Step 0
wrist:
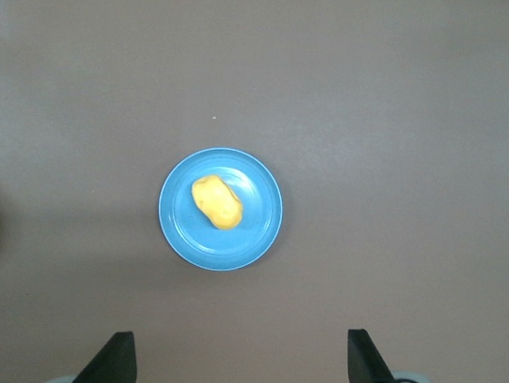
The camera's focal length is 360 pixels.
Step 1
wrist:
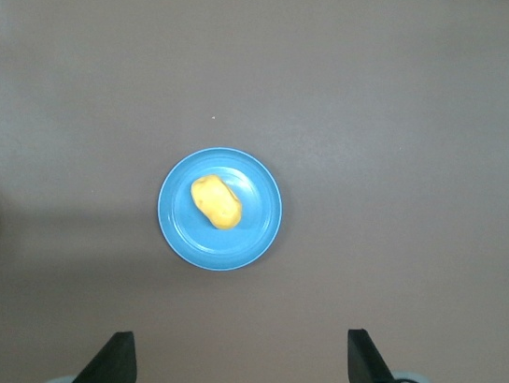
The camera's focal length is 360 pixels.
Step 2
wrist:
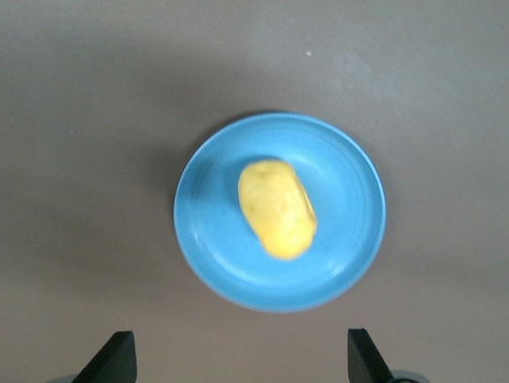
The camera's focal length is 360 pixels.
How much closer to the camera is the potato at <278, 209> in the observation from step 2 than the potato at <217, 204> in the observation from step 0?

24.2 cm

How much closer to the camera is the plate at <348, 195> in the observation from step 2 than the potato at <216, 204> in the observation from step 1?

20.3 cm

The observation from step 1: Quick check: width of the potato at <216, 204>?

5.5 cm

